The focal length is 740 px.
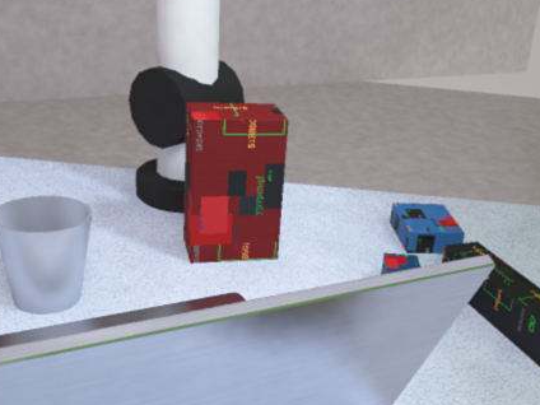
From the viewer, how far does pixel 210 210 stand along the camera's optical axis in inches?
31.64

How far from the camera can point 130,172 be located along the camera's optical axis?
3.510ft

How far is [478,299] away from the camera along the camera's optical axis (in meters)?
0.76

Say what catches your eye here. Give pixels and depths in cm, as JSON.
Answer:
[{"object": "cup", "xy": [43, 256], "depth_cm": 67.8}, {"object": "box", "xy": [527, 313], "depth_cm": 68.2}]

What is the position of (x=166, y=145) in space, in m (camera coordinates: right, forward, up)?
(-0.126, 0.924, 0.069)

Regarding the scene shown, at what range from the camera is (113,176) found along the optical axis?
105.2 cm

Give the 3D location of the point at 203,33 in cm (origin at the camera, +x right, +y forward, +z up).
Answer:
(-7.8, 89.4, 19.9)

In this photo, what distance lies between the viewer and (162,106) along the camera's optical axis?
2.986 ft

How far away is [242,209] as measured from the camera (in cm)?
81.1

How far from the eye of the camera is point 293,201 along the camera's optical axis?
1009 mm

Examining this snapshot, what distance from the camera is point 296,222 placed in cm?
94.6
